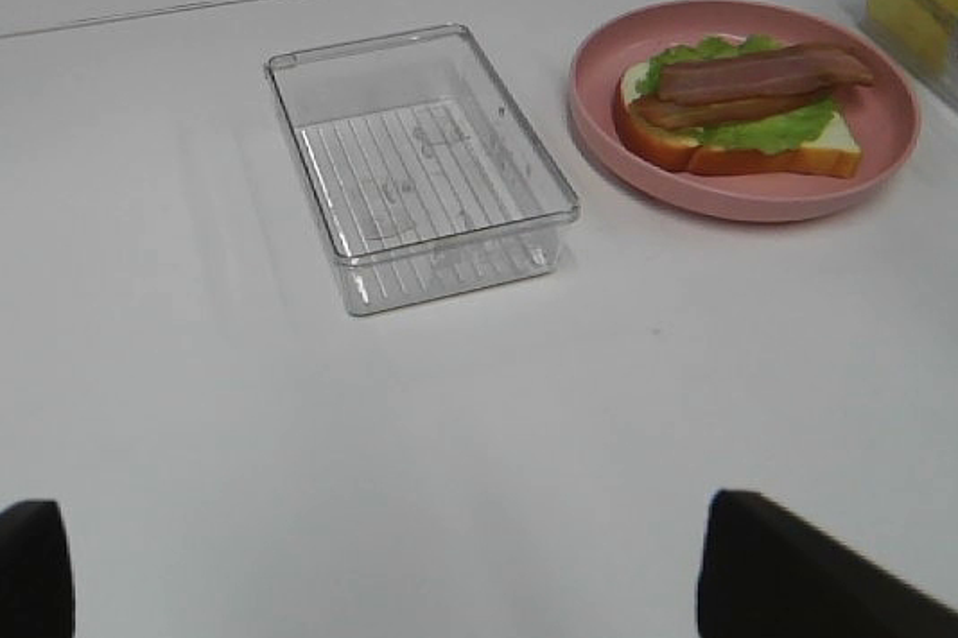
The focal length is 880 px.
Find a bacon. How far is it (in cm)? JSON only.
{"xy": [795, 68], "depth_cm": 54.5}
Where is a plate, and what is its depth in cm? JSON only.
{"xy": [883, 117], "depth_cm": 55.2}
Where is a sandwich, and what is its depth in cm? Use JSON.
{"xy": [720, 104], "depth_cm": 53.6}
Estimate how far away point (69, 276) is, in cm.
49.7
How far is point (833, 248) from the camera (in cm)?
50.6
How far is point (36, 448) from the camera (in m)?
0.42
